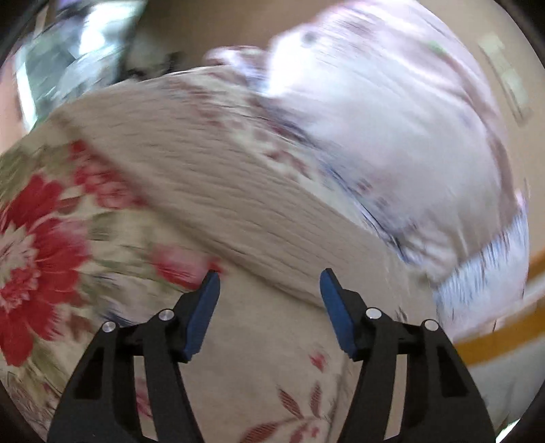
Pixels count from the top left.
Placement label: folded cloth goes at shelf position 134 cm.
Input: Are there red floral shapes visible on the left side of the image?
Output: Yes, red floral shapes are visible on the left side.
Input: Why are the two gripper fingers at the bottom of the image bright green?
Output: The two gripper fingers are not bright green; they are black.
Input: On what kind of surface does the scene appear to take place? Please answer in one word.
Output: Fabric
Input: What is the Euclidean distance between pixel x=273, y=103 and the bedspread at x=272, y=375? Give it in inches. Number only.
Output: 11.8
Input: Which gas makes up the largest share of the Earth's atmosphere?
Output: Nitrogen
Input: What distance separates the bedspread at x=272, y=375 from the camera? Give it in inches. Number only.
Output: 4.8
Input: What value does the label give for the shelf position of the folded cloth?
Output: The label gives a shelf position of 134 cm.
